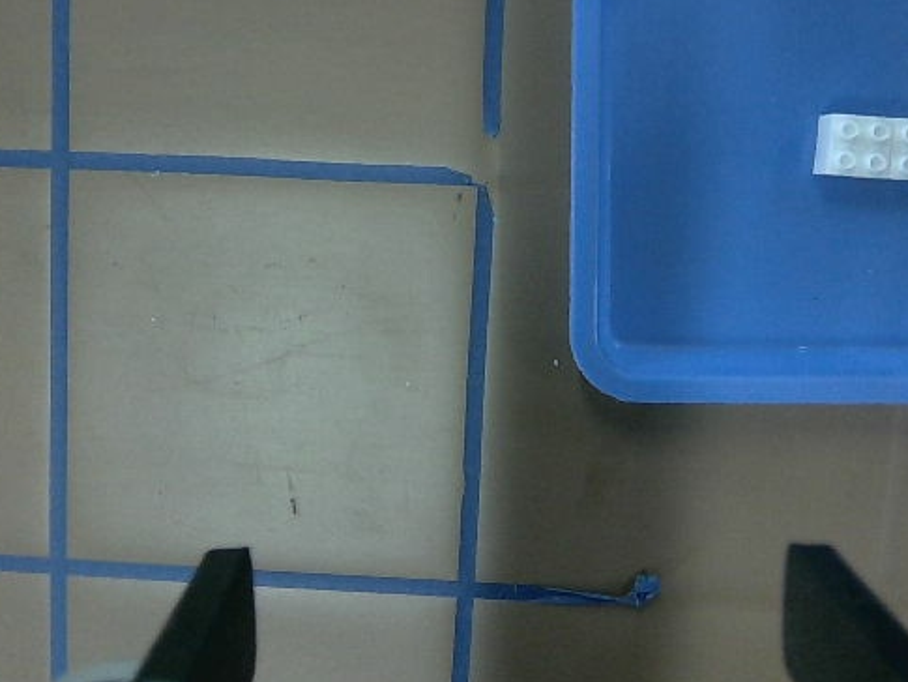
| remaining gripper advance to the blue tray at [744, 14] | 12.9 inches |
| required lateral move for the blue tray at [744, 14] | right |
| gripper line-up move for the white block at [877, 147] | right by 8.1 inches and up by 2.9 inches |
| approach-axis distance from the gripper tips to the white block at [877, 147] | 12.0 inches |
| wrist cam up-down from the tool axis to the blue tray at [744, 14] | up by 5.7 inches |
